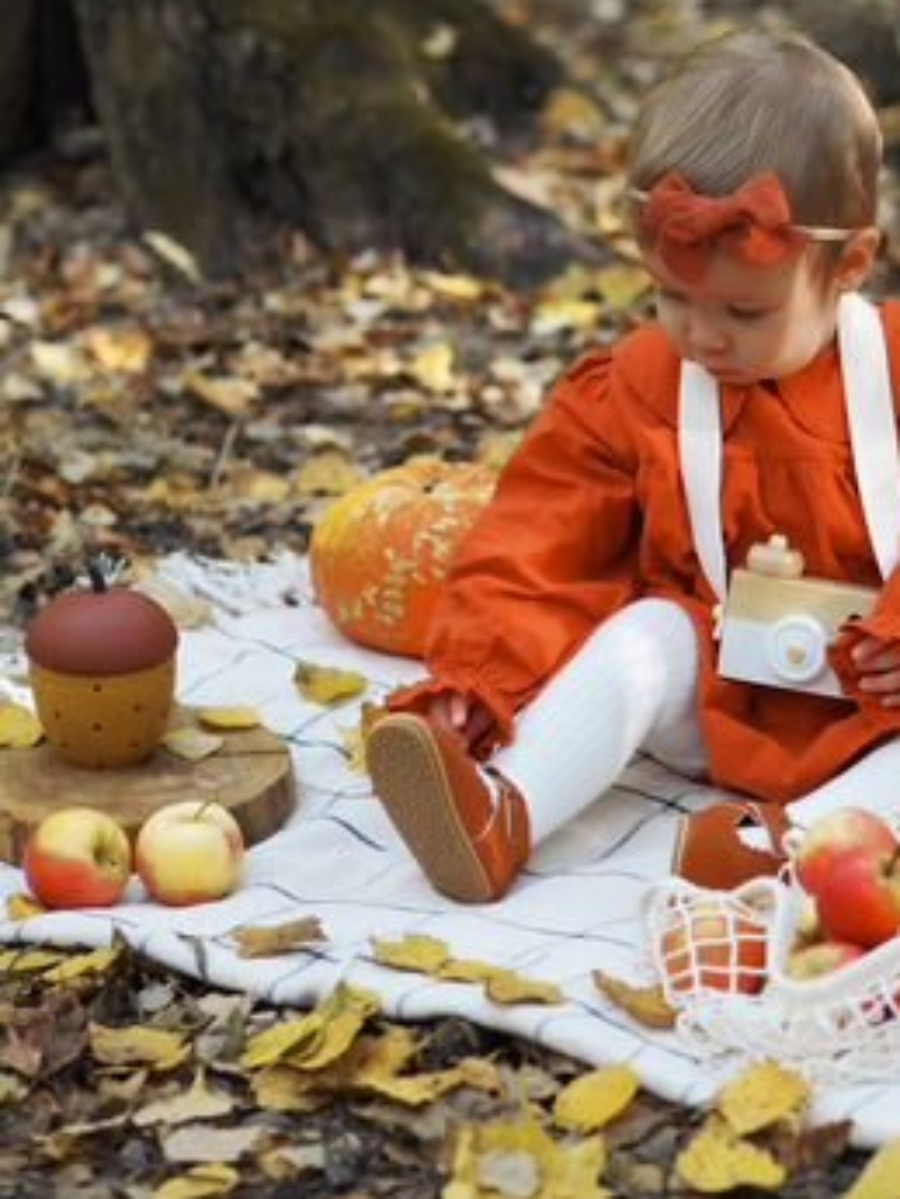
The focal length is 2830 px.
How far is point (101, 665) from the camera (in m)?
3.836
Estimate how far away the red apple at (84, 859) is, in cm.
366.2
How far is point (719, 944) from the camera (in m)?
3.369
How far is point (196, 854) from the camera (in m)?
3.689
